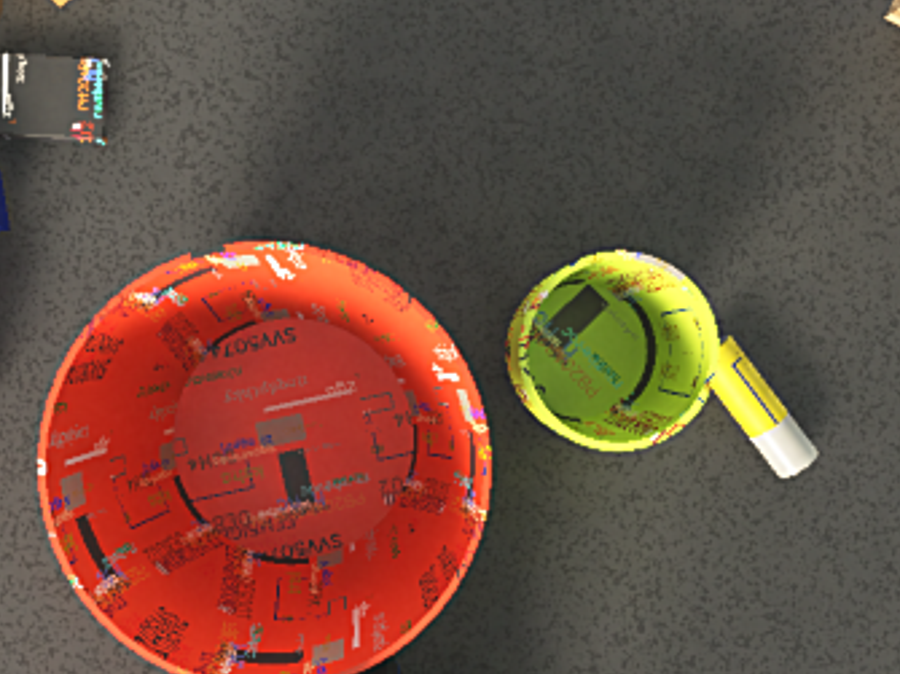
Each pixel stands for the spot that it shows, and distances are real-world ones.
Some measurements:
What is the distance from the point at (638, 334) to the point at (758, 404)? 0.064 m.
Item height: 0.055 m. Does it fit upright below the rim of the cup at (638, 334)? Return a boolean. True
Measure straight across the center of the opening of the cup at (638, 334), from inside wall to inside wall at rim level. 0.073 m.
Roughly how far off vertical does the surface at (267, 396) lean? 90°.
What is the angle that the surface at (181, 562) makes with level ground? 78°.
